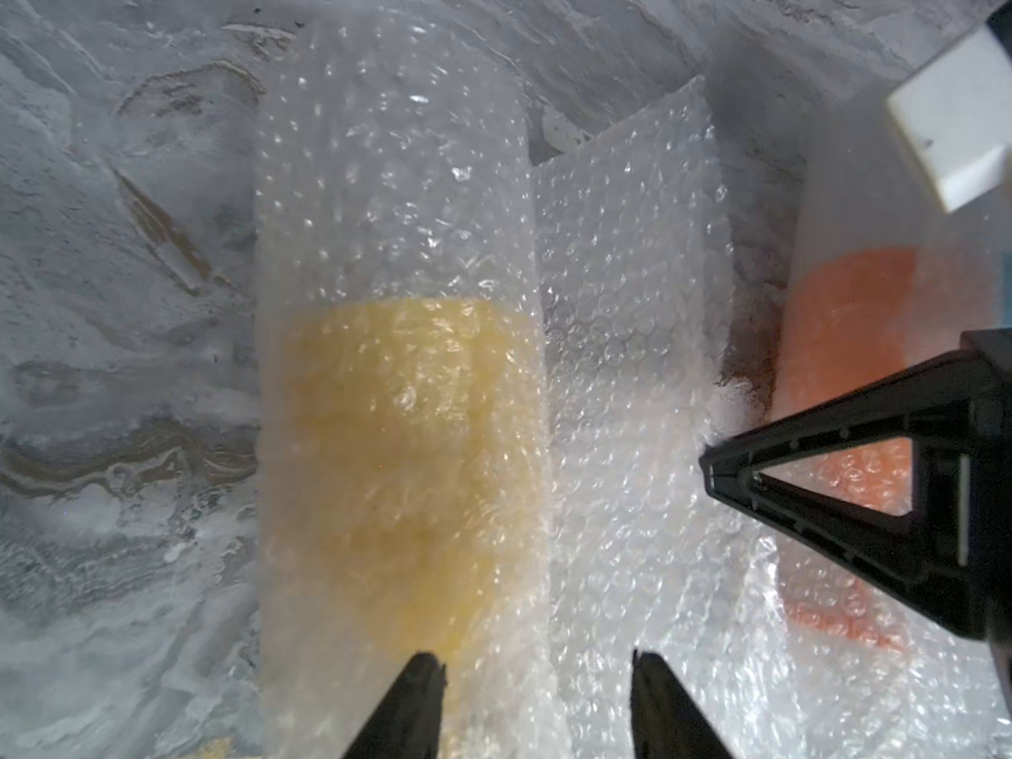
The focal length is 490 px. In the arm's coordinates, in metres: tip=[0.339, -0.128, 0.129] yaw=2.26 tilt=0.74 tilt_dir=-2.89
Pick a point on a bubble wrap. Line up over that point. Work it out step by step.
Bubble wrap: pixel (399, 305)
Where the gripper would land: (440, 597)
Gap right in the image ≈ -0.028 m
Gap up in the image ≈ 0.084 m
Image right, in the arm's axes = (cos(yaw), sin(yaw)) = (cos(2.26), sin(2.26)) = (-0.636, 0.772)
Image up, in the arm's axes = (-sin(yaw), cos(yaw)) = (-0.772, -0.636)
Move = gap right × image right + gap up × image up = -0.028 × (-0.636, 0.772) + 0.084 × (-0.772, -0.636) = (-0.047, -0.075) m
Goal = tip + move = (0.339, -0.128) + (-0.047, -0.075) = (0.292, -0.203) m
Length of the move = √((-0.047)² + (-0.075)²) = 0.089 m
Lined up before the move (within 0.02 m)? 0.089 ≥ 0.02, so no
